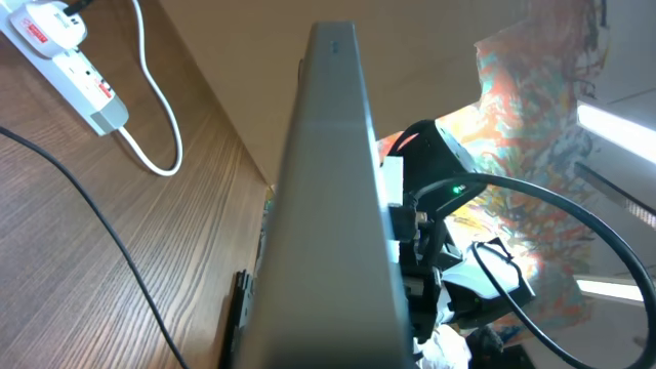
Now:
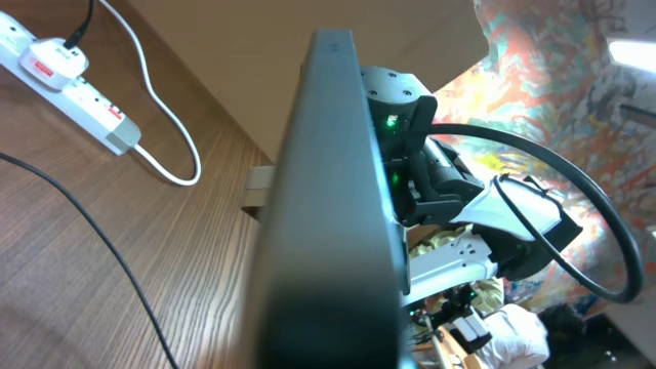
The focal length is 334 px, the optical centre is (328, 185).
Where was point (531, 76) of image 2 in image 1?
[507, 118]
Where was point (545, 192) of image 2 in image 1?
[511, 258]
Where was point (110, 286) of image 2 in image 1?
[72, 281]
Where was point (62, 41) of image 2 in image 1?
[63, 6]
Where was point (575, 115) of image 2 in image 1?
[536, 162]
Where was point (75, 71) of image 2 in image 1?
[71, 41]
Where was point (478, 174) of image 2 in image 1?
[460, 238]
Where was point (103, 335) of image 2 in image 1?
[57, 335]
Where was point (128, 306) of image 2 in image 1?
[88, 305]
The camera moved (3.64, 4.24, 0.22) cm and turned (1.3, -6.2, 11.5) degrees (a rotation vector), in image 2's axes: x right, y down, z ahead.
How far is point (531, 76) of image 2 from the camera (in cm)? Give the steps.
In image 1: (507, 118)
Lens distortion: small
With the camera's turn undone = (507, 118) rotated by (-1.3, 6.2, -11.5) degrees = (537, 82)
Disparity in x = 537 − 531 = 6 px, too small to triangulate
Depth by eye ≈ 225.5 cm
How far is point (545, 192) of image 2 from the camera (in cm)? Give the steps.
In image 1: (511, 258)
Lens distortion: small
With the camera's turn undone = (511, 258) rotated by (-1.3, 6.2, -11.5) degrees = (575, 227)
Disparity in y = 227 − 192 = 35 px
Pixels from centre = 227 − 185 = 42 px
Depth = (focal length × move down − pixels from centre × move ahead) / disparity = (334 × 4.24 − 42 × 0.22) / 35 = (1416.16 − 9.24) / 35 = 1406.92 / 35 = 40.2 cm
